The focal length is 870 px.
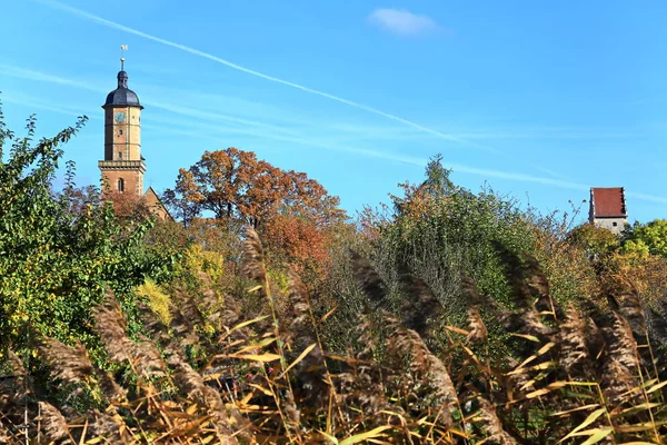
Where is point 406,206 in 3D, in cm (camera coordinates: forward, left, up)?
(3662, -305, 68)

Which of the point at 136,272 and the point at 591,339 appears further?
the point at 136,272

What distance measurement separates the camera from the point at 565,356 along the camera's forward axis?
323 centimetres

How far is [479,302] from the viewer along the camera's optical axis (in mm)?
3531

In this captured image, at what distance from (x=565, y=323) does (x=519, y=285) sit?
0.28 m

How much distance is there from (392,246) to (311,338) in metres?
25.7

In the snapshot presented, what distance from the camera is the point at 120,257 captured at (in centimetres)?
1518

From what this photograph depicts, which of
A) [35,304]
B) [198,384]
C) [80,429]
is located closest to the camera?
[198,384]

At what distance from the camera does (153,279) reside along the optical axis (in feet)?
50.9

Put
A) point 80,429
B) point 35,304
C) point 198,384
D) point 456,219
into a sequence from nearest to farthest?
point 198,384 → point 80,429 → point 35,304 → point 456,219

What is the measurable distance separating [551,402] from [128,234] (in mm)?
14382

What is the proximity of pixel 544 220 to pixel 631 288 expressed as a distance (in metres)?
27.9

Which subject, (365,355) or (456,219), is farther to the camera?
(456,219)

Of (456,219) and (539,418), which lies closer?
(539,418)

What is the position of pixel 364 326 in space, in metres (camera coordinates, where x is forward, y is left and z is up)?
(3.25, -0.11, -0.39)

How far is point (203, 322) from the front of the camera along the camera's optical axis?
3797 mm

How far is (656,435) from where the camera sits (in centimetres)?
311

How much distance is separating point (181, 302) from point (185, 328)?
10.8 inches

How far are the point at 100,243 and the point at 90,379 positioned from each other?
12237mm

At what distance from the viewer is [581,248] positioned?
116 feet

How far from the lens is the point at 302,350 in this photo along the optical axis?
3.38m

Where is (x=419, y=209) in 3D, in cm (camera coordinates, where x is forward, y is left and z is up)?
(3309, -326, 48)

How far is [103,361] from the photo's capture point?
13969mm
